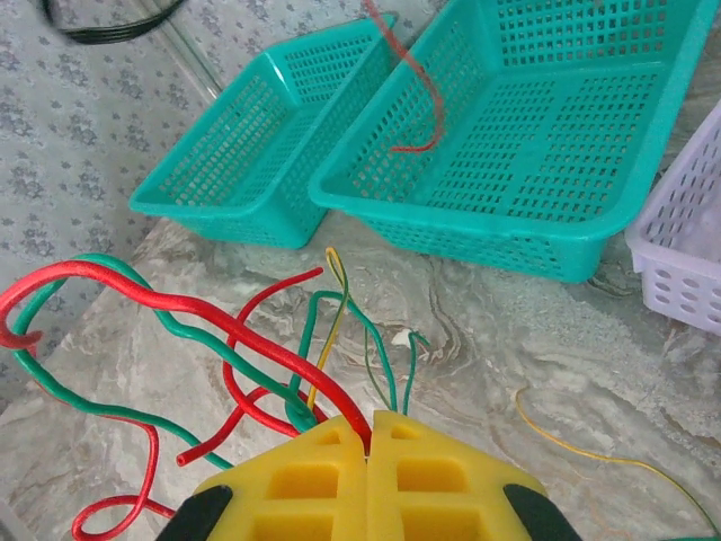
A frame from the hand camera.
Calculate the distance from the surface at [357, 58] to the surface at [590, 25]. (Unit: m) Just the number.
0.297
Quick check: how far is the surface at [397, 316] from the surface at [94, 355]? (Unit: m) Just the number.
0.428
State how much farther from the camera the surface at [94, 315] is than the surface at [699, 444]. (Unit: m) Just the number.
0.389
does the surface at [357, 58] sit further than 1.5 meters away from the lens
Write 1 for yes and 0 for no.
0
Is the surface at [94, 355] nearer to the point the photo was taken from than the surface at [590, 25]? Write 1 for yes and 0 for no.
0
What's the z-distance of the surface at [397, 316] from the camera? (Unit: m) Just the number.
0.400
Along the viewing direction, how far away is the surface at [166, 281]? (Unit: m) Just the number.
0.608
